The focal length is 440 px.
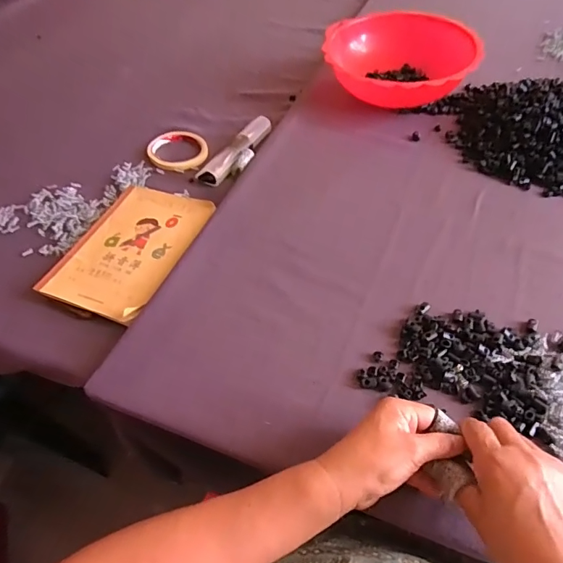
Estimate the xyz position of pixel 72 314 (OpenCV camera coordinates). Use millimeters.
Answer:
(-253, 43, 551)

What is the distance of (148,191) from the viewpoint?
68.1cm

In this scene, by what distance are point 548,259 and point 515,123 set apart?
0.229 m

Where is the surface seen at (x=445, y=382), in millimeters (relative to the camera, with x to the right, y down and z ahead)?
(166, 102, 424)

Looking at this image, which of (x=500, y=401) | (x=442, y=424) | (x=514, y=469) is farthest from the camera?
(x=500, y=401)

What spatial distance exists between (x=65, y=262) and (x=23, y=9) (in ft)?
3.028

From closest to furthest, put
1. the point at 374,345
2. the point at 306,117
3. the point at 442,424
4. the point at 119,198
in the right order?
1. the point at 442,424
2. the point at 374,345
3. the point at 119,198
4. the point at 306,117

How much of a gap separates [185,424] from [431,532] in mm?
246

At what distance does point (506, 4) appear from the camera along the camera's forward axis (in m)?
0.999

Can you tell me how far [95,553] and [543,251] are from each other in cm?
56.1

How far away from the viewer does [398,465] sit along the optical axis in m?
0.310

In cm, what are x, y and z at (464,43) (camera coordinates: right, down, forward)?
(31.2, -39.9, 75.6)

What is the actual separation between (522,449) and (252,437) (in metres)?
0.237

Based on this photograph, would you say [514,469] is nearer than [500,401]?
Yes

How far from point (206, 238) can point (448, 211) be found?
328 mm

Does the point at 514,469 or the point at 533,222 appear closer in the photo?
the point at 514,469

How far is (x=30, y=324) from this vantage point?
560 mm

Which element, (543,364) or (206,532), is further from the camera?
(543,364)

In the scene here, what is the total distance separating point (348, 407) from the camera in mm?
422

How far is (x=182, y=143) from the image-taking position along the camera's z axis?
2.491 ft

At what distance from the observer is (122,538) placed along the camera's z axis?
30.7cm

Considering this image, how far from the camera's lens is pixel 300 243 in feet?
1.857

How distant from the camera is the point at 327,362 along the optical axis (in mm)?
458
